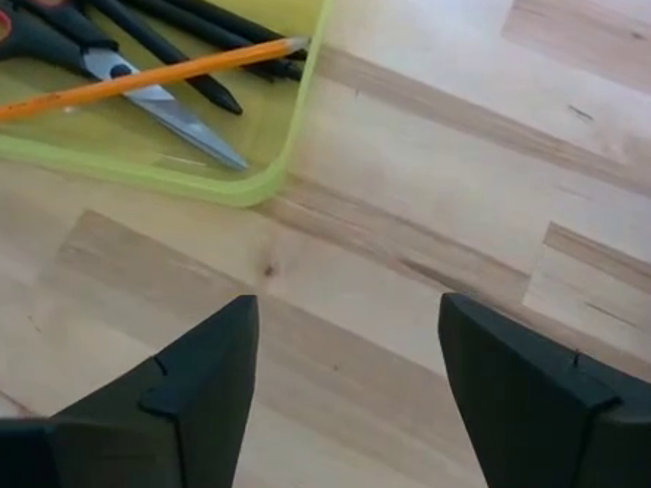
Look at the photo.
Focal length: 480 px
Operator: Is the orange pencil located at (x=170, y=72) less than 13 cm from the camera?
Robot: No
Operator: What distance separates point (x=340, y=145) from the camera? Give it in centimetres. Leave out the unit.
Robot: 23.9
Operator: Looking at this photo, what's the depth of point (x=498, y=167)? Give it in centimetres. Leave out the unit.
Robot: 23.8
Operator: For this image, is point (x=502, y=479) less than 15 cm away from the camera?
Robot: Yes
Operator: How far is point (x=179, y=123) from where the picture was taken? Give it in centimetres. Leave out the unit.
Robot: 23.3
